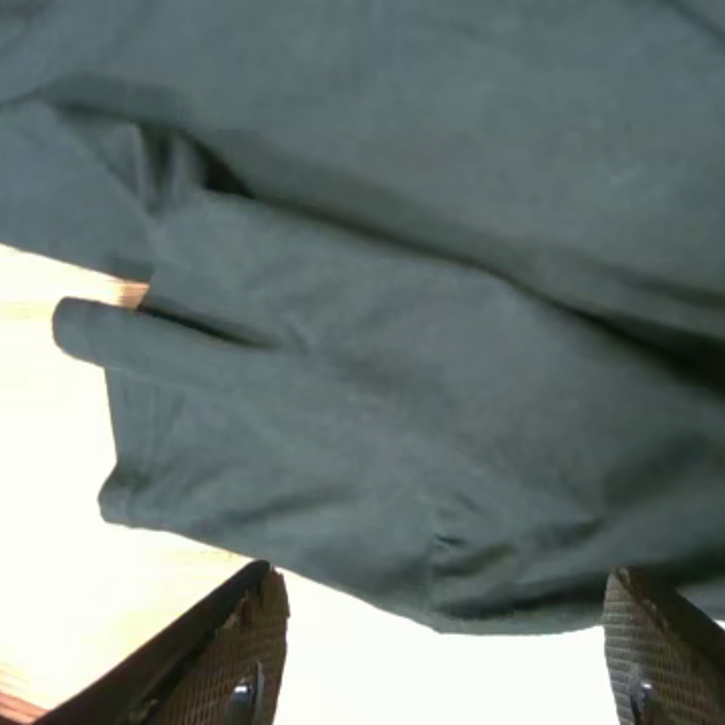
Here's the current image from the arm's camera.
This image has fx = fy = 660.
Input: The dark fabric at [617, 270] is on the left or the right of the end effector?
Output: Right
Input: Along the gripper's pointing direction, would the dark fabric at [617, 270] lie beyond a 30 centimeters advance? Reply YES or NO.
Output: NO
